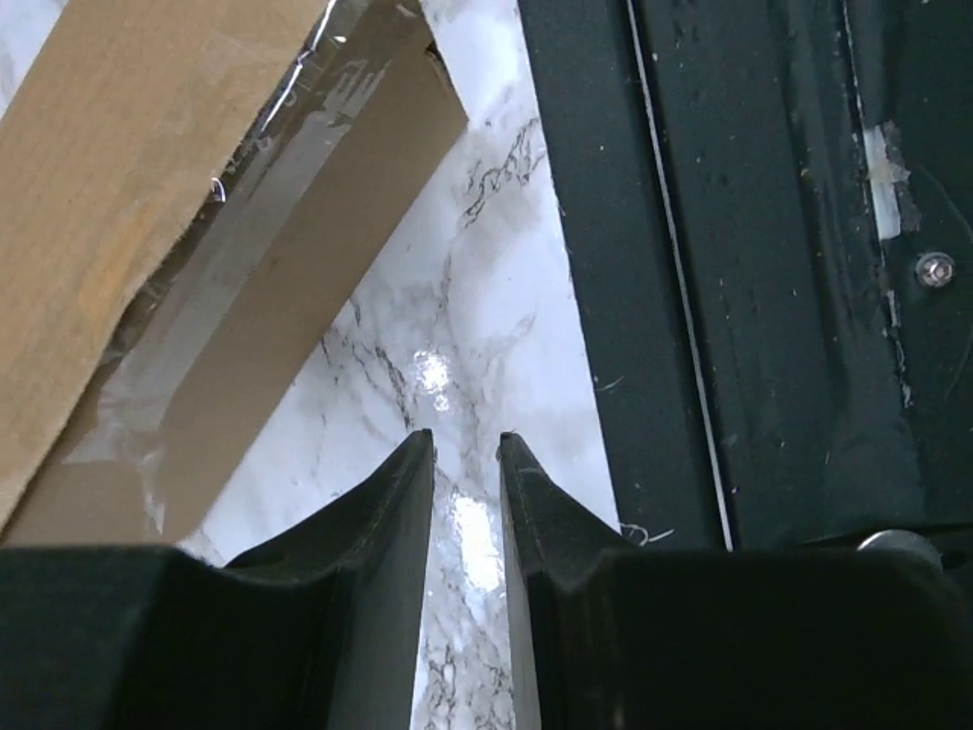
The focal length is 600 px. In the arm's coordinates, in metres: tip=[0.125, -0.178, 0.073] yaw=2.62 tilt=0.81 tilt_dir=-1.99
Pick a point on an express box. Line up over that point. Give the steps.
Express box: at (122, 168)
Going straight down, the gripper lands at: (492, 413)
Gap right in the image ~ -0.059 m
Gap up in the image ~ 0.060 m
Image right, in the arm's axes = (cos(yaw), sin(yaw)) = (cos(2.62), sin(2.62)) = (-0.867, 0.498)
Image up, in the arm's axes = (-sin(yaw), cos(yaw)) = (-0.498, -0.867)
Move = gap right * image right + gap up * image up = -0.059 * (-0.867, 0.498) + 0.060 * (-0.498, -0.867) = (0.021, -0.081) m
Target = tip + move = (0.125, -0.178) + (0.021, -0.081) = (0.146, -0.259) m
Length of the move = sqrt(0.021**2 + (-0.081)**2) = 0.084 m
Lined up before the move (within 0.02 m)? 0.084 >= 0.02, so no
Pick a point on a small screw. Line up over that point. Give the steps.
Small screw: at (934, 268)
Going straight down, the gripper lands at: (492, 413)
Gap right in the image ~ 0.145 m
Gap up in the image ~ 0.050 m
Image right, in the arm's axes = (cos(yaw), sin(yaw)) = (cos(2.62), sin(2.62)) = (-0.867, 0.498)
Image up, in the arm's axes = (-sin(yaw), cos(yaw)) = (-0.498, -0.867)
Move = gap right * image right + gap up * image up = 0.145 * (-0.867, 0.498) + 0.050 * (-0.498, -0.867) = (-0.151, 0.029) m
Target = tip + move = (0.125, -0.178) + (-0.151, 0.029) = (-0.026, -0.149) m
Length of the move = sqrt((-0.151)**2 + 0.029**2) = 0.154 m
Lined up before the move (within 0.02 m)? 0.154 >= 0.02, so no
